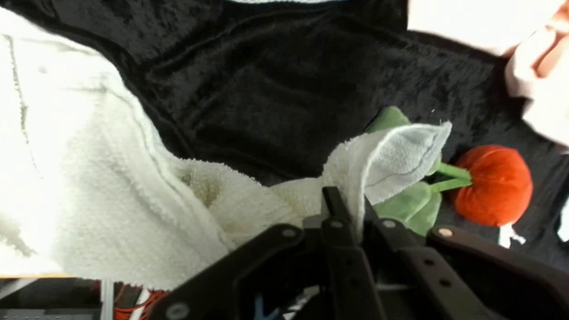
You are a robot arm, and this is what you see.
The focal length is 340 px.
[INFO] depth at the spot at pixel (119, 40): 245 millimetres
[INFO] camera-nearest of the spot at pixel (137, 82) and the spot at pixel (476, 313): The spot at pixel (476, 313)
[INFO] the spot at pixel (368, 105) distance to camera: 326 millimetres
